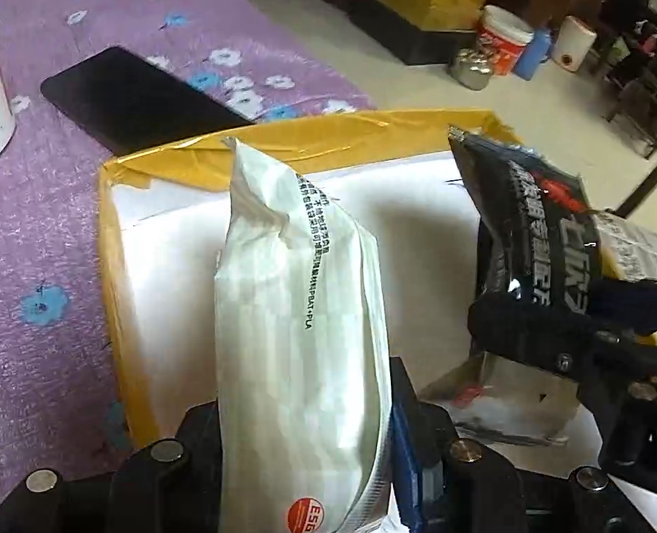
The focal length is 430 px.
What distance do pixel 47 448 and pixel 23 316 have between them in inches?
2.52

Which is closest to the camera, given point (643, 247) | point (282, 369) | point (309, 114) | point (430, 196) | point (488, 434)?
point (282, 369)

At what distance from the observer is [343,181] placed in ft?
0.784

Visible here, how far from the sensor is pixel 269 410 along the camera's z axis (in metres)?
0.086

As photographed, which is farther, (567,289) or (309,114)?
(309,114)

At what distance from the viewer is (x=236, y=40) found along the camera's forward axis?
31.5 centimetres

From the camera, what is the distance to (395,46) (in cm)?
191.3

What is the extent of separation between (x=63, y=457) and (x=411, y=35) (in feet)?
6.957

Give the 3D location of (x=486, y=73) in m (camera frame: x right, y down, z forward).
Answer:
(0.813, -0.979, 1.931)

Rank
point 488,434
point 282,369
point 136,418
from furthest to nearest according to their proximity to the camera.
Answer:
point 488,434 → point 136,418 → point 282,369

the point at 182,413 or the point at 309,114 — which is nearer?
the point at 182,413

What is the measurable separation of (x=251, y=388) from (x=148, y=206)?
0.459 ft

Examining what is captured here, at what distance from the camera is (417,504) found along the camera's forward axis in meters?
0.070

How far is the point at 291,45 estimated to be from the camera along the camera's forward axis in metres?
0.333

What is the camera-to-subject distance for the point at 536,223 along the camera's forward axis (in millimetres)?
140

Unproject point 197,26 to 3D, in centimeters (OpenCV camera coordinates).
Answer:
(-11.2, -20.7, 31.8)

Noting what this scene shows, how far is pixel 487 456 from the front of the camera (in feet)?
0.249

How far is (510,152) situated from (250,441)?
0.492 feet

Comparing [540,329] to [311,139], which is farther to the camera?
[311,139]

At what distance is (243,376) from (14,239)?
0.175 meters

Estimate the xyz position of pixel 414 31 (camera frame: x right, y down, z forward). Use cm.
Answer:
(41.5, -111.3, 180.0)

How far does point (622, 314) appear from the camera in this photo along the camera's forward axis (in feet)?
0.435

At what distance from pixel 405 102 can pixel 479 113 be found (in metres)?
1.601
